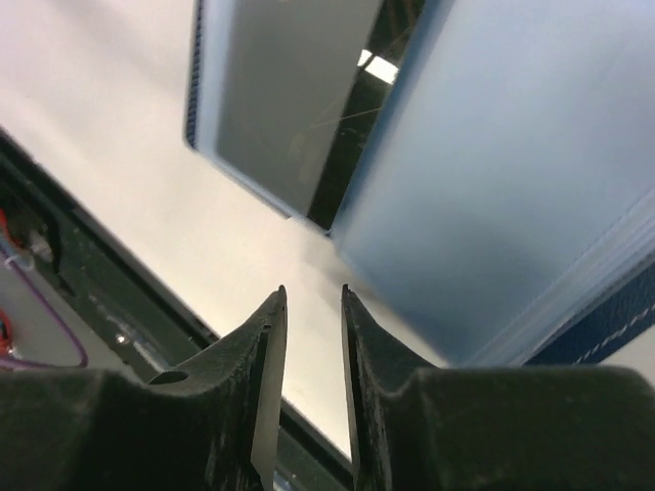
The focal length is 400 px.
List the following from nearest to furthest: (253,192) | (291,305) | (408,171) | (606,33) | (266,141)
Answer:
(606,33) → (408,171) → (266,141) → (253,192) → (291,305)

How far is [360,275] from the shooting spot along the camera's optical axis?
0.455 ft

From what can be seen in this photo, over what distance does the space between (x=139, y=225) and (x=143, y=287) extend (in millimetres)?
62

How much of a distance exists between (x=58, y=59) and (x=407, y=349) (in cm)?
22.6

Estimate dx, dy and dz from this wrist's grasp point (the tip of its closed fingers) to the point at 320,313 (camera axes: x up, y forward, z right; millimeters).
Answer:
(-9, 27, 2)

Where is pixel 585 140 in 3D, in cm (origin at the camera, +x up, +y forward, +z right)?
(2.3, 8.6, 5.6)

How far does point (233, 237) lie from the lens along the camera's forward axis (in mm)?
186

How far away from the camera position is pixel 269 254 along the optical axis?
0.581ft

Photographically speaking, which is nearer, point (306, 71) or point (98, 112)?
point (306, 71)

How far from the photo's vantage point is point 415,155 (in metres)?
0.105

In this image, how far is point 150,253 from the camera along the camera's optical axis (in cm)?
24.0

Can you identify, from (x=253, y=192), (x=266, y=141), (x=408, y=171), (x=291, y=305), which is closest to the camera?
(x=408, y=171)

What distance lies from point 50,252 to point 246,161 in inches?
10.42

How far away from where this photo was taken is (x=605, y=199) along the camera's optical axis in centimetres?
8.7

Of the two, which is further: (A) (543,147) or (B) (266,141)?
(B) (266,141)

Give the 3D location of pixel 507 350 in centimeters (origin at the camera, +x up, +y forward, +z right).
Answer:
(-2.8, 10.9, 4.8)

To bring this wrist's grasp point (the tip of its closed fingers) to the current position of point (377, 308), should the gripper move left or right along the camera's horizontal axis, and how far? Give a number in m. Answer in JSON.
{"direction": "right", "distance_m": 0.024}

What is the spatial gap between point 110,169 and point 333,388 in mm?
170

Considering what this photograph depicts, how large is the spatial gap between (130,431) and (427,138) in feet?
0.293

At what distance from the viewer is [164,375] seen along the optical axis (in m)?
0.076

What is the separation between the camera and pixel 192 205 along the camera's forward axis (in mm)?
194

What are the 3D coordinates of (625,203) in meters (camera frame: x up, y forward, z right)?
(0.010, 0.086, 0.064)

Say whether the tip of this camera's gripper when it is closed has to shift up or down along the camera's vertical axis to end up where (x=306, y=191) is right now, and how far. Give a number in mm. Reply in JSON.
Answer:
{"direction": "up", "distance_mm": 38}

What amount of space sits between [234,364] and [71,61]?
197 mm

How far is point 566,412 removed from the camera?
32 mm

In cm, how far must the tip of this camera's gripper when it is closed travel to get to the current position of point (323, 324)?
3.3

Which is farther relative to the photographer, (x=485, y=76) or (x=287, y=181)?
(x=287, y=181)
